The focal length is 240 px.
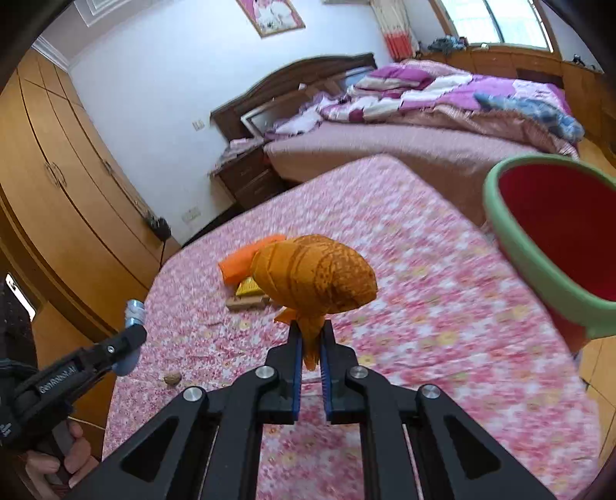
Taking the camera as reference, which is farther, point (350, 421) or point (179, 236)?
point (179, 236)

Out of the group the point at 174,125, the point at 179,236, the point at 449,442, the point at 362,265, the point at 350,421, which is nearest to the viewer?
the point at 449,442

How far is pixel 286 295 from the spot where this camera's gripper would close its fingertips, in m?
0.041

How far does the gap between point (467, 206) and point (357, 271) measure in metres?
0.696

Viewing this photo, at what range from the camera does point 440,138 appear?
596mm

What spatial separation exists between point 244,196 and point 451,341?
1.858m

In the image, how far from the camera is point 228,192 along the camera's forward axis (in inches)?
71.00

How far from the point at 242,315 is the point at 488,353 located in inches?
9.32

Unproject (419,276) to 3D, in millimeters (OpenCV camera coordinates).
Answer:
(94, 8, 186)

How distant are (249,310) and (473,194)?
2.153 feet

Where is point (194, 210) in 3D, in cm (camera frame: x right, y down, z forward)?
(-104.4, -51.2, 193.2)

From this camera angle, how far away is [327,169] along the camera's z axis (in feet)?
3.792

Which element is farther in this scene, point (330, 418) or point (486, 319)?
point (486, 319)

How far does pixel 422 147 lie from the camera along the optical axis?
0.621 meters

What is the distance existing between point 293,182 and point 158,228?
1.068 meters

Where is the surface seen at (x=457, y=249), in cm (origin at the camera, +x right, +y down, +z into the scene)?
(13.4, -1.6, 18.2)

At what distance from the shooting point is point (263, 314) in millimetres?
242

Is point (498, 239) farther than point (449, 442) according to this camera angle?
Yes

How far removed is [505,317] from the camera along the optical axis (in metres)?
0.121

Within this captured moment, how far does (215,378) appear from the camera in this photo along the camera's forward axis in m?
0.205

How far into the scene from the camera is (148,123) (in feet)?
4.517

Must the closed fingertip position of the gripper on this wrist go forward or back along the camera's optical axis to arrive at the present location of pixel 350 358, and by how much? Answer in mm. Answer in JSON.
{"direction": "back", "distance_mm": 38}

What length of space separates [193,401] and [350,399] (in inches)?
2.11

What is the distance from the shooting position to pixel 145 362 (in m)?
0.276

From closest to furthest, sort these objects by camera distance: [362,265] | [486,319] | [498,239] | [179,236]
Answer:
[362,265] < [486,319] < [498,239] < [179,236]

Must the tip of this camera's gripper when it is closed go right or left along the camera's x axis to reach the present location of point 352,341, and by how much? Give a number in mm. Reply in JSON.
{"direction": "right", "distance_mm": 32}

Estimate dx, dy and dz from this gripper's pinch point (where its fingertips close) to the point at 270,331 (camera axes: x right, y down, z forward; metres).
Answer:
(-0.038, 0.025, 0.091)
